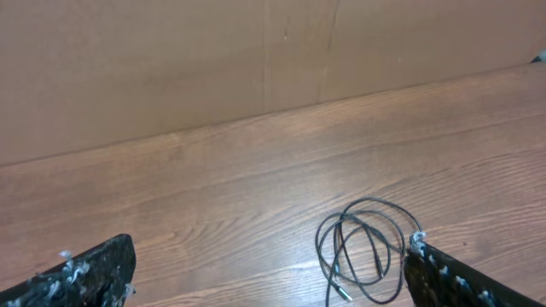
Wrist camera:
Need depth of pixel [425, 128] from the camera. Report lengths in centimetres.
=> 71 cm
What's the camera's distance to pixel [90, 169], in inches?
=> 26 in
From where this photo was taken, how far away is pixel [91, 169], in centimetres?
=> 65 cm
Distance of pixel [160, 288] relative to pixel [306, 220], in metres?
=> 0.31 m
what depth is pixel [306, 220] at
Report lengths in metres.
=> 0.59 m
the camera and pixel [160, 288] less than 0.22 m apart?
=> no
